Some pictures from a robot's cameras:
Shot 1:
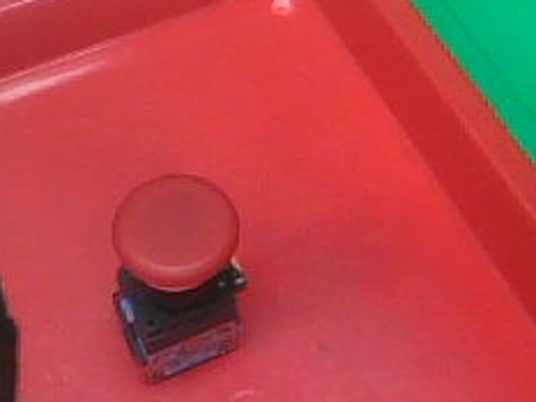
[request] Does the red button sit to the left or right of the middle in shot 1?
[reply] Left
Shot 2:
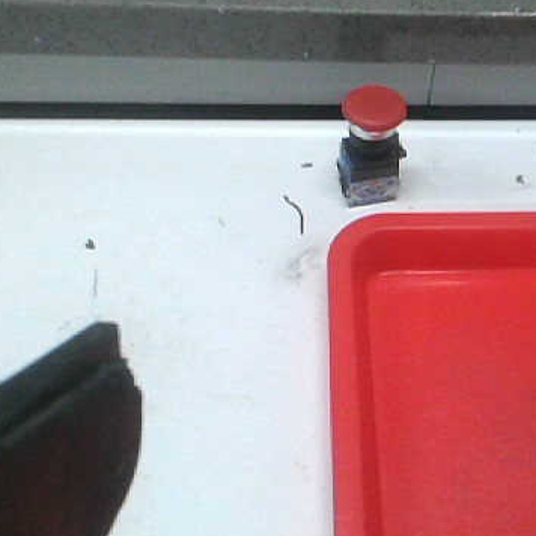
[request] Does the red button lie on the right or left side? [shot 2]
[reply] Right
